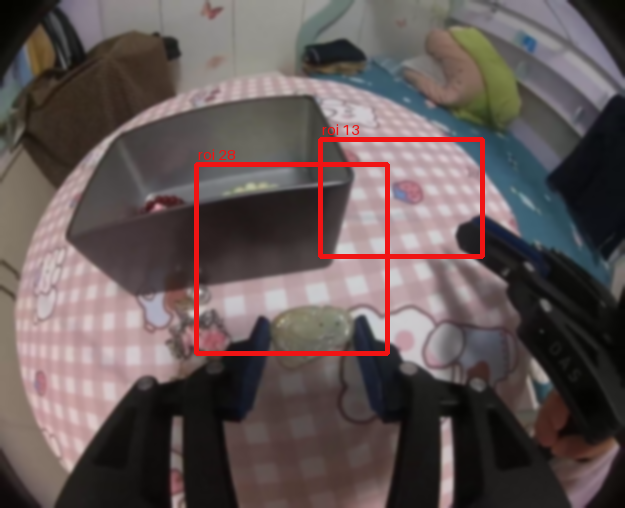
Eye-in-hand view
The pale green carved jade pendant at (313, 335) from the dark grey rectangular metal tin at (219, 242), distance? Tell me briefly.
It comes to 2.6 inches.
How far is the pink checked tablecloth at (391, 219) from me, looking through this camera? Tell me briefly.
That's 6.8 inches.
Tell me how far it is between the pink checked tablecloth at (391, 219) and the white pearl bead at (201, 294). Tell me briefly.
I'd say 5.5 inches.
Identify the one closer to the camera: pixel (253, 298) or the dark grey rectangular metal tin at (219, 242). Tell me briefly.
the dark grey rectangular metal tin at (219, 242)
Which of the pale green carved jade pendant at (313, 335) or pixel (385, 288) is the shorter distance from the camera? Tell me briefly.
The pale green carved jade pendant at (313, 335), I think.
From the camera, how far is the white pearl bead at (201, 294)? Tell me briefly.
The white pearl bead at (201, 294) sits about 5.1 inches away.
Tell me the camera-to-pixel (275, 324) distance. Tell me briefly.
The camera is 4.9 inches from pixel (275, 324).
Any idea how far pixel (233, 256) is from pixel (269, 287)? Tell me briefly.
Estimated: 1.3 inches.
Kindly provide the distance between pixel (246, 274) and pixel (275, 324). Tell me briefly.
Straight line: 1.3 inches.
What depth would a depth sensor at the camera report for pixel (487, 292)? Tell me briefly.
It's roughly 5.8 inches from the lens.
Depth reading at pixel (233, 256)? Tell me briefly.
4.6 inches, roughly.
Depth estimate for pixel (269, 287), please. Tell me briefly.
Its depth is about 5.6 inches.
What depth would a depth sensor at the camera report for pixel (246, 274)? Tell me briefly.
I'd say 5.4 inches.
